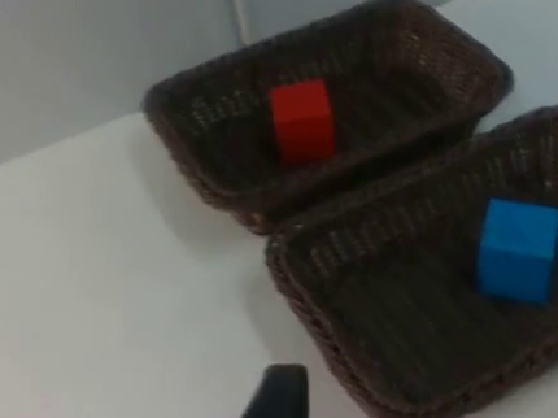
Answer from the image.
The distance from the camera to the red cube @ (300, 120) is 26.2 inches.
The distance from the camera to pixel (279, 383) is 4.2 inches.
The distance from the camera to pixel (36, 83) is 29.5 inches.
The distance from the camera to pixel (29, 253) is 27.2 inches.
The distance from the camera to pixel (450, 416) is 18.3 inches.
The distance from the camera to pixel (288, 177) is 24.0 inches.
